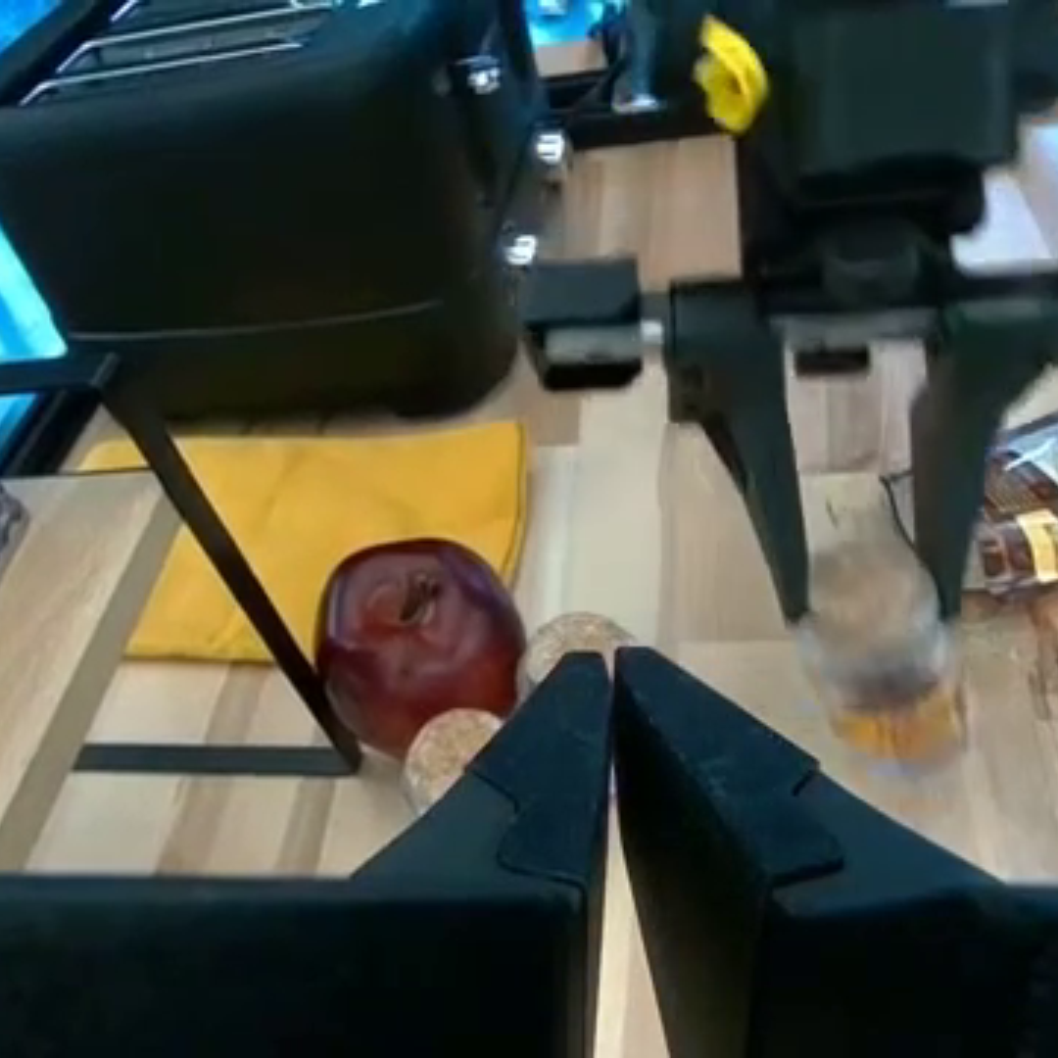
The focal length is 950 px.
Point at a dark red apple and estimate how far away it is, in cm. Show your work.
Position in the image: (415, 627)
Edges: (321, 677), (513, 602)
Size in the image = sqrt((513 - 321)**2 + (677 - 602)**2) = 206 px
Actual size ~ 6.3 cm
Depth = focal length * actual size / size in the image = 950 * 6.3 / 206 = 29.1 cm
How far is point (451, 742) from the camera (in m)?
0.267
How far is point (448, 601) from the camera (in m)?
0.290
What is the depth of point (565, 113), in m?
0.603
